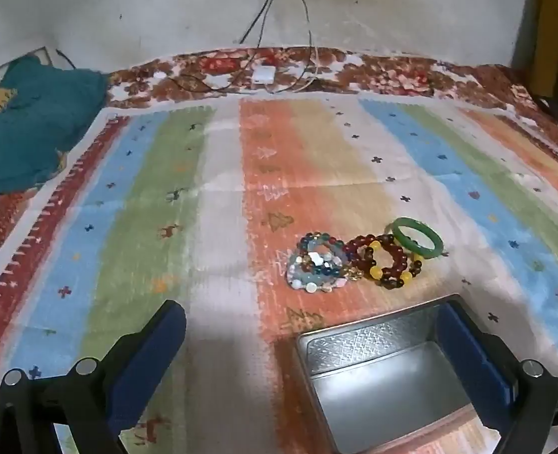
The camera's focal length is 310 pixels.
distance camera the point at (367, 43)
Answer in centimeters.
Close to 99 cm.
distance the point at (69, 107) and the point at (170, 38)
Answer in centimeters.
Straight line: 50 cm.
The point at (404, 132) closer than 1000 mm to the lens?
yep
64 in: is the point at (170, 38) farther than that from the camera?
nope
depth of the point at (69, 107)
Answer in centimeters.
Maybe 62 cm.
